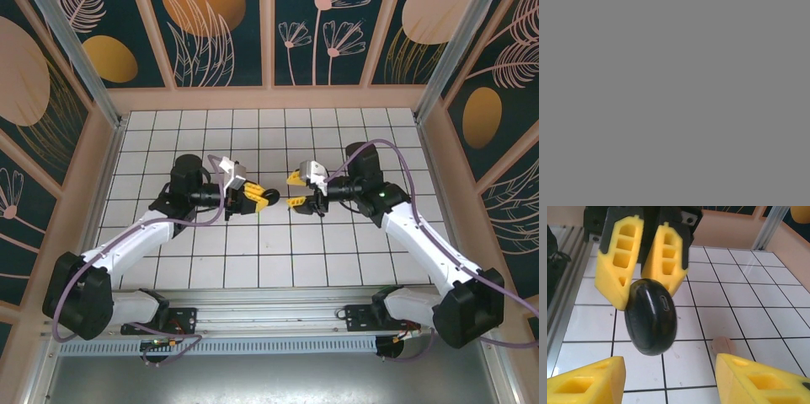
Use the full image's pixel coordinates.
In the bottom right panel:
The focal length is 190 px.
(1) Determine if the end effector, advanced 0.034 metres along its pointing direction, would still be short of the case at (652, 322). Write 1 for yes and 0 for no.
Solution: 0
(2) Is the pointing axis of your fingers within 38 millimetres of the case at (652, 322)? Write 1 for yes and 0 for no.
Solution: 1
